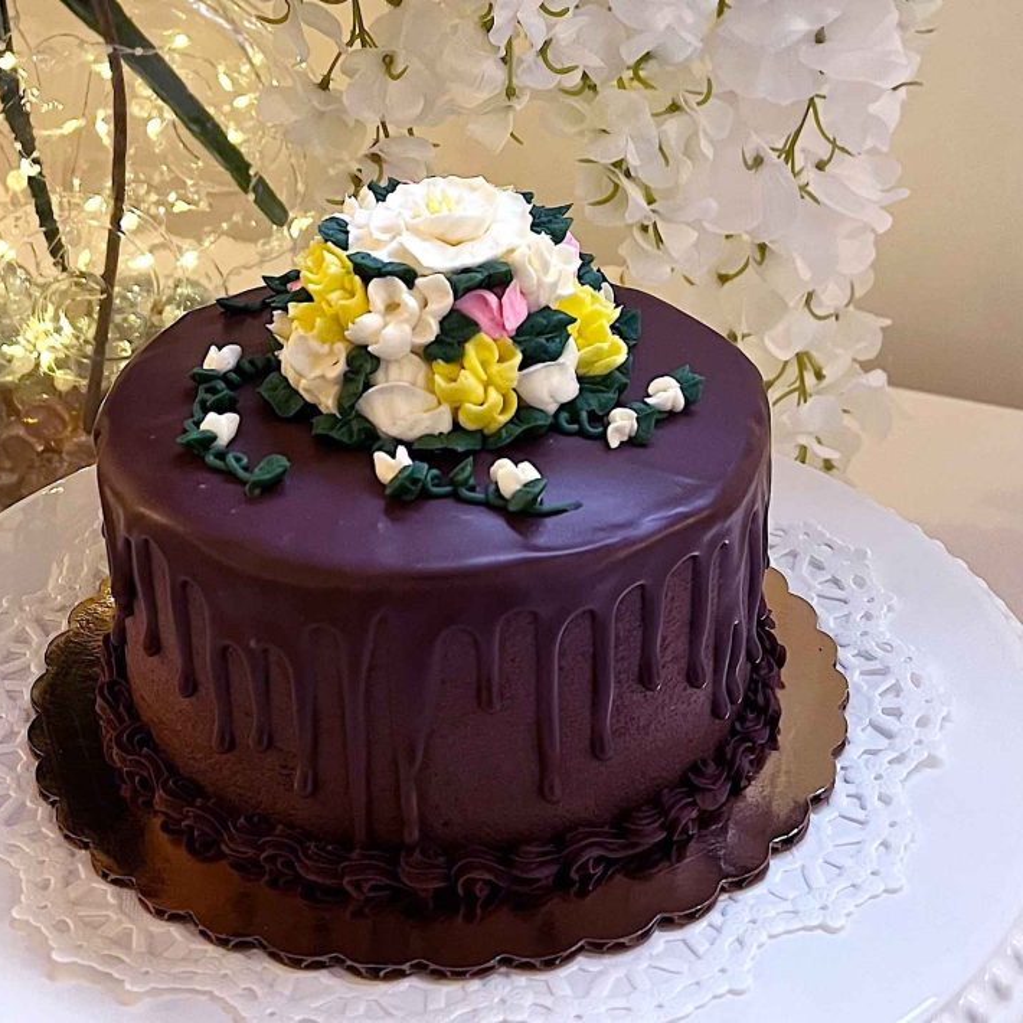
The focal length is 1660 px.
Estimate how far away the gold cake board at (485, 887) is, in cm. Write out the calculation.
Endpoints: (32, 770), (846, 744)
Actual size ≈ 20.6 cm
Size in pixels = √((846 - 32)² + (770 - 744)²) = 814 px
Depth = focal length × actual size / size in pixels = 1660 × 20.6 / 814 = 42.0 cm
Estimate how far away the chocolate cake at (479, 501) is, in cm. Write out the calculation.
Endpoints: (437, 177), (437, 912)
Actual size ≈ 18.5 cm
Size in pixels = 912 - 177 = 735 px
Depth = focal length × actual size / size in pixels = 1660 × 18.5 / 735 = 41.8 cm
